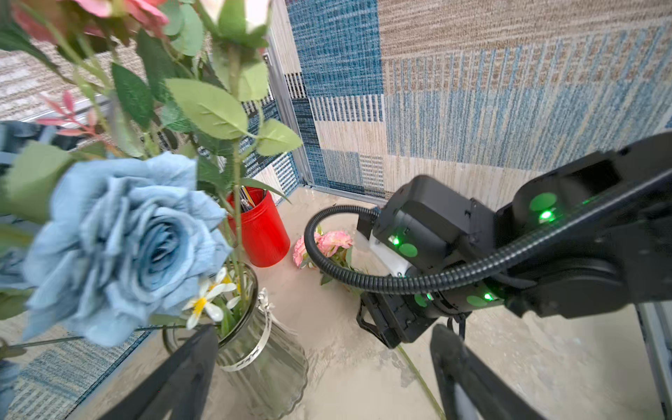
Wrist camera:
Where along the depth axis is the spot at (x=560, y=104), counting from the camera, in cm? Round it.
Depth: 37 cm.

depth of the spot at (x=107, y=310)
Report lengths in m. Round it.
Depth: 0.12 m.

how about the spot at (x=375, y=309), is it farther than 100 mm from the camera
Yep

